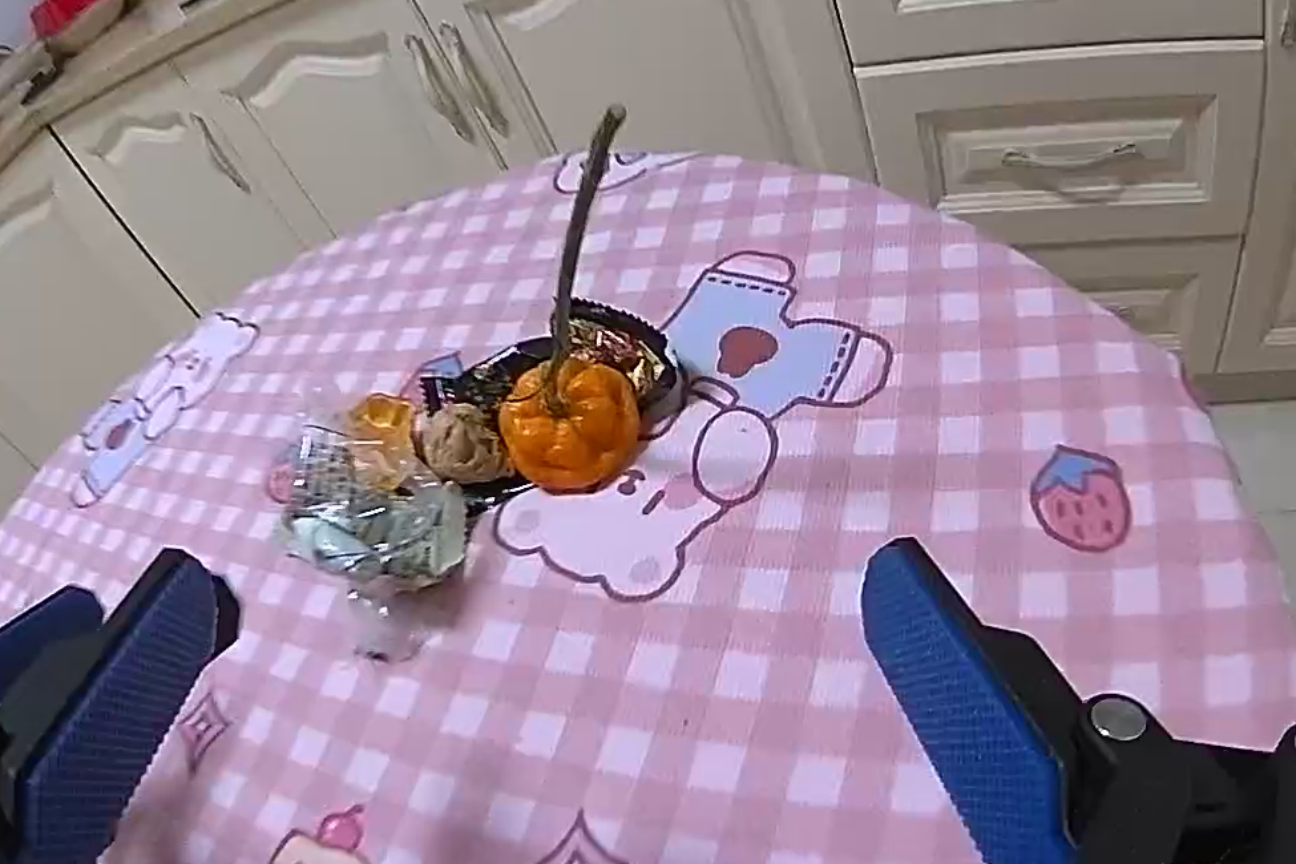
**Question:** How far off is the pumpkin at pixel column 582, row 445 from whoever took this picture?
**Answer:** 9.6 in

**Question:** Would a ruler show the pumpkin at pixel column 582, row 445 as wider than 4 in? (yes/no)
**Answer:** No

